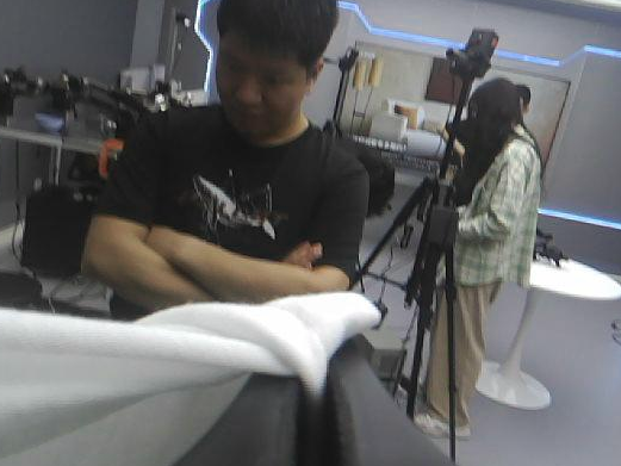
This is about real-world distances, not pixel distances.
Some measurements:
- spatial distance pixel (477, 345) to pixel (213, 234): 1.67 m
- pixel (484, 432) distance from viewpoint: 2.66 m
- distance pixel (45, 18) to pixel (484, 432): 3.49 m
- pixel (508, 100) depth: 2.18 m
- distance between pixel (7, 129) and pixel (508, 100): 2.33 m
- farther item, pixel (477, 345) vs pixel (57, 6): Pixel (57, 6)
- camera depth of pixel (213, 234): 0.97 m
